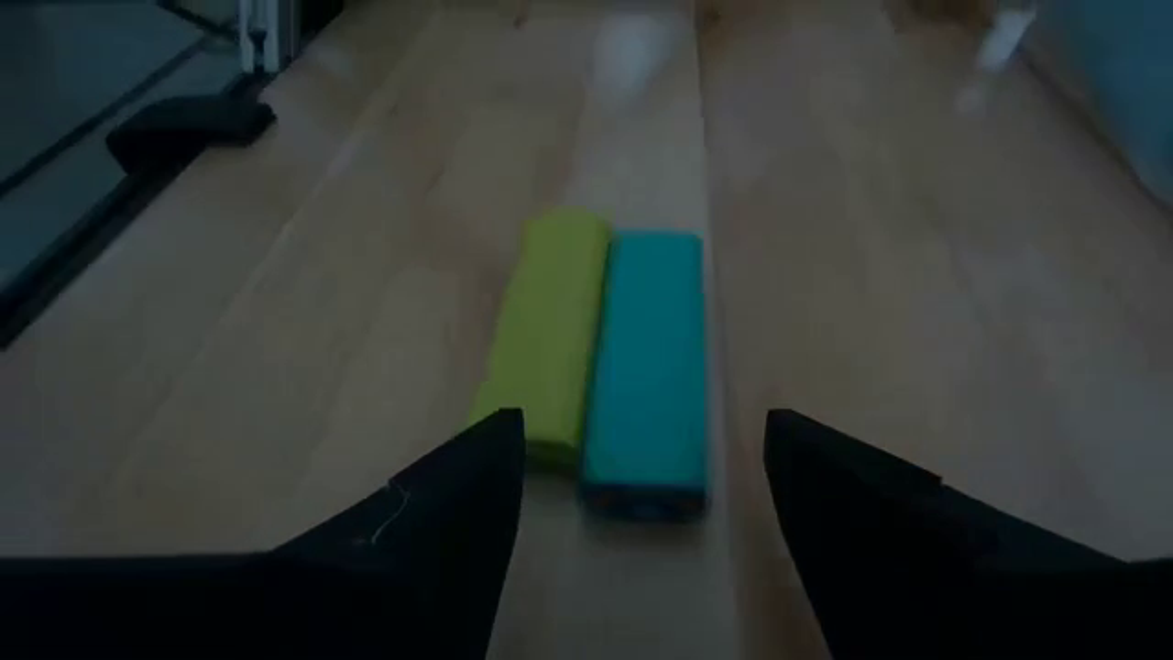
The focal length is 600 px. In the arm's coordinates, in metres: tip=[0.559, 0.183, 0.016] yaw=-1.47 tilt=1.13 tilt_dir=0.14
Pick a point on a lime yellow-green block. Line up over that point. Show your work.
Lime yellow-green block: at (547, 334)
Spot straight below the gripper: (650, 455)
Offset right in the picture ≈ -0.021 m
Offset up in the picture ≈ 0.032 m
Picture right, in the arm's axes = (cos(yaw), sin(yaw)) = (cos(-1.47), sin(-1.47)) = (0.101, -0.995)
Picture up, in the arm's axes = (-sin(yaw), cos(yaw)) = (0.995, 0.101)
Move = offset right × picture right + offset up × picture up = -0.021 × (0.101, -0.995) + 0.032 × (0.995, 0.101) = (0.030, 0.024) m
New position = tip + move = (0.559, 0.183) + (0.030, 0.024) = (0.589, 0.207) m
Length of the move = √(0.030² + 0.024²) = 0.038 m
Lined up before moving (within 0.02 m)? 0.038 ≥ 0.02, so no
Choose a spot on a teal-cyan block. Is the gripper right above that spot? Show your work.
Teal-cyan block: at (649, 360)
Spot straight below the gripper: (650, 455)
Offset right in the picture ≈ 0.001 m
Offset up in the picture ≈ 0.024 m
Picture right, in the arm's axes = (cos(yaw), sin(yaw)) = (cos(-1.47), sin(-1.47)) = (0.101, -0.995)
Picture up, in the arm's axes = (-sin(yaw), cos(yaw)) = (0.995, 0.101)
Move = offset right × picture right + offset up × picture up = 0.001 × (0.101, -0.995) + 0.024 × (0.995, 0.101) = (0.024, 0.001) m
New position = tip + move = (0.559, 0.183) + (0.024, 0.001) = (0.583, 0.184) m
Length of the move = √(0.024² + 0.001²) = 0.024 m
Lined up (within 0.02 m)? 0.024 ≥ 0.02, so no
